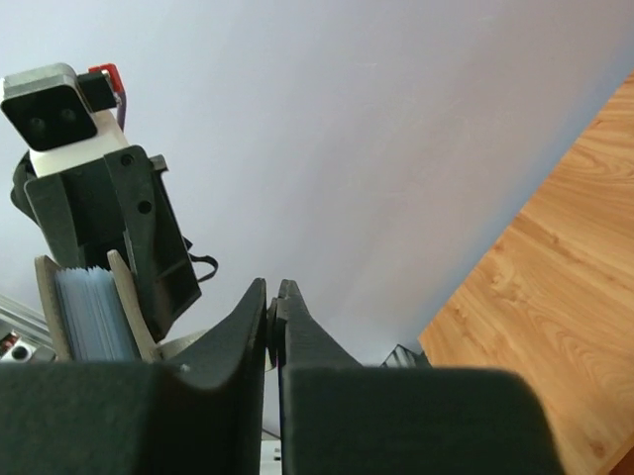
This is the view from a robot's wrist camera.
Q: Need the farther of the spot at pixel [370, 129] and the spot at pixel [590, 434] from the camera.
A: The spot at pixel [370, 129] is the farther one.
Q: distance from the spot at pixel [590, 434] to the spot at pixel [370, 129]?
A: Close to 46.7 centimetres.
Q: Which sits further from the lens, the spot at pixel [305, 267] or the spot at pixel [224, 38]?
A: The spot at pixel [305, 267], by depth.
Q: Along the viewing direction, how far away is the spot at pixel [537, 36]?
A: I'd estimate 63.4 centimetres.
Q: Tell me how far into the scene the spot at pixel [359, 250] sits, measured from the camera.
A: It's roughly 72.5 centimetres from the lens.
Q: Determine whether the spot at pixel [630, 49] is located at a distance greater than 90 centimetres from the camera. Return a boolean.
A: false
